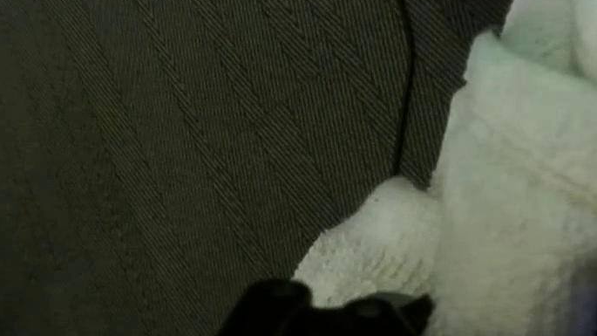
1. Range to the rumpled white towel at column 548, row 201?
0.11 metres
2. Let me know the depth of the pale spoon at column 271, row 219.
I don't see the pale spoon anywhere in the frame.
